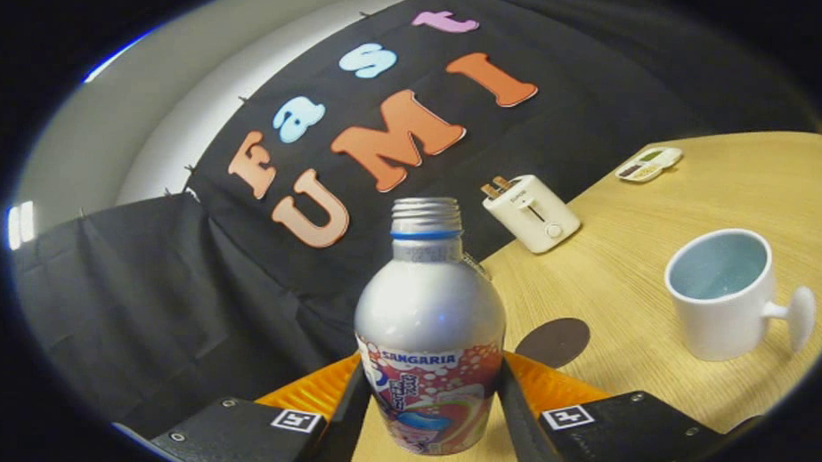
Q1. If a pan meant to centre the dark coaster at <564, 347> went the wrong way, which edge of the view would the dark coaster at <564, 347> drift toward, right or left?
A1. right

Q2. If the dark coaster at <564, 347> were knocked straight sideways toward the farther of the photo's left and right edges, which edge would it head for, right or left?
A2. left

